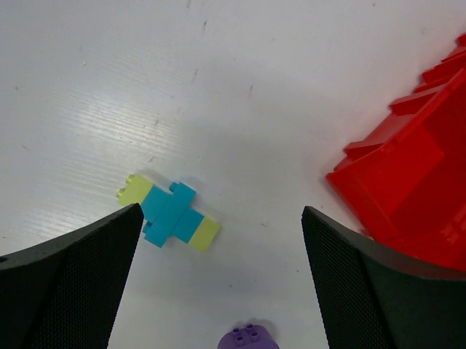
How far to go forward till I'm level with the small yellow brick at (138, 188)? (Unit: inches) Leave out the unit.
3.1
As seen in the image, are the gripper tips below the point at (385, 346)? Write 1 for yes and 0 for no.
0
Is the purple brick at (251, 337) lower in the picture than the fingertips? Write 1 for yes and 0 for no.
1
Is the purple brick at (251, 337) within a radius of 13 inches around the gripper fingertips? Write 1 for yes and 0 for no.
1
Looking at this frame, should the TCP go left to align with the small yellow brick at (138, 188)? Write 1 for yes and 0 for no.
1
